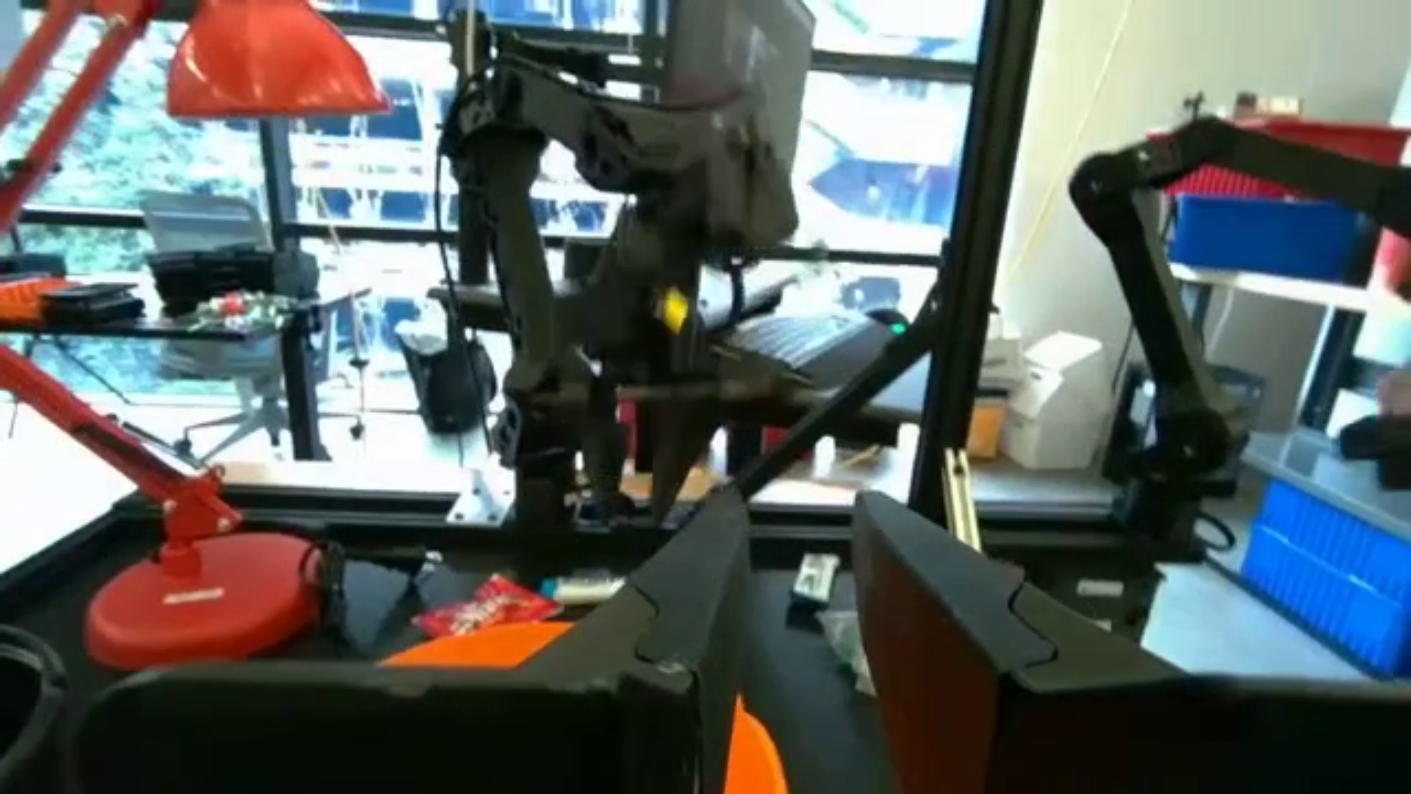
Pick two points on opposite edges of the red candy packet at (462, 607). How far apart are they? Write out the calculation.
Real span ≈ 9.1 cm
Opposite edges: (416, 615), (538, 594)
Span in the image = sqrt((538 - 416)^2 + (615 - 594)^2) = 124 px
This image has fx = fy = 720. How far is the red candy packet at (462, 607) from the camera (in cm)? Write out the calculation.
Distance from the camera = focal length * real span / span in the image = 720 * 9.1 / 124 = 52.8 cm
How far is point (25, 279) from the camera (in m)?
1.77
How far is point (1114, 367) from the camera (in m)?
3.20
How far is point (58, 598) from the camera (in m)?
0.53
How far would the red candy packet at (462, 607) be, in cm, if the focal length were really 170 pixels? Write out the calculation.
Distance from the camera = focal length * real span / span in the image = 170 * 9.1 / 124 = 12.5 cm
